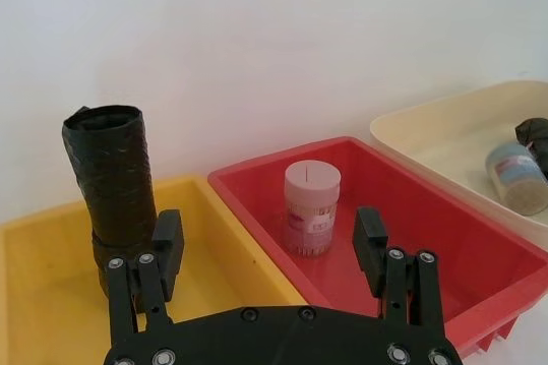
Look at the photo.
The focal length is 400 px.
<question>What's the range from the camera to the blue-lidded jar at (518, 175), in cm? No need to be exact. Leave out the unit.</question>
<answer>47</answer>
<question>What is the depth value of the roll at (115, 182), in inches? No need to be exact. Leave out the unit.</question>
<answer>10</answer>
